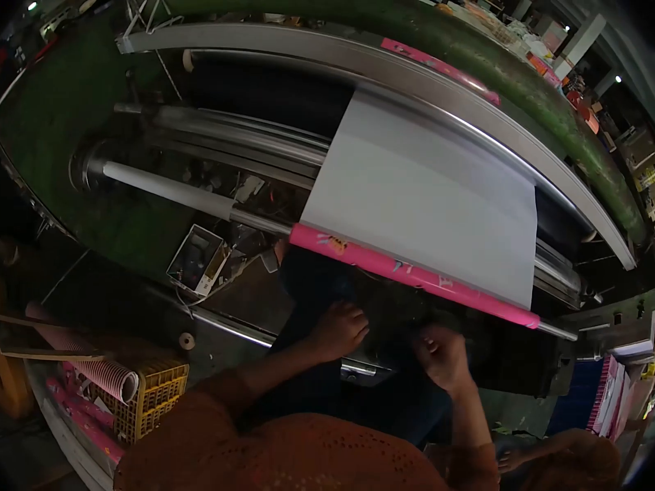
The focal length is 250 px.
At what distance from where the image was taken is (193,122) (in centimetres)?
38.3

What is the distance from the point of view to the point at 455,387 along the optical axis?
0.290m

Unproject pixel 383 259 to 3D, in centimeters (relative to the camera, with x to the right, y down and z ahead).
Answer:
(7.5, 1.9, 32.6)

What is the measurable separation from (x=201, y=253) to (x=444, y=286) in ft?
2.540

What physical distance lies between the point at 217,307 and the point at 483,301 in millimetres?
958

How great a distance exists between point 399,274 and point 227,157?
32.5 cm

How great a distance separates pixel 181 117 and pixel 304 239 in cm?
36.4

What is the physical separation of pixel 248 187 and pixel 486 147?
0.902m

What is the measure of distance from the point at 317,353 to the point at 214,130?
0.422 m

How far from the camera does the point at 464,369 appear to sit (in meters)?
0.305

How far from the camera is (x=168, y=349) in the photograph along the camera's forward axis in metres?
0.843

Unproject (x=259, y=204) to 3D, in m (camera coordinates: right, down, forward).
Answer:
(-0.273, -0.168, 0.978)

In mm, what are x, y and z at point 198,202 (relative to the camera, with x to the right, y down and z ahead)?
(-181, -61, 317)

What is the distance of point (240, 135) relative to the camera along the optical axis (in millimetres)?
384

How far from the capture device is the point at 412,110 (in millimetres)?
407

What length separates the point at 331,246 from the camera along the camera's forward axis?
316 millimetres

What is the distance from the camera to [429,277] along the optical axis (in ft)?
1.057

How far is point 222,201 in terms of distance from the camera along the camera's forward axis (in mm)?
316
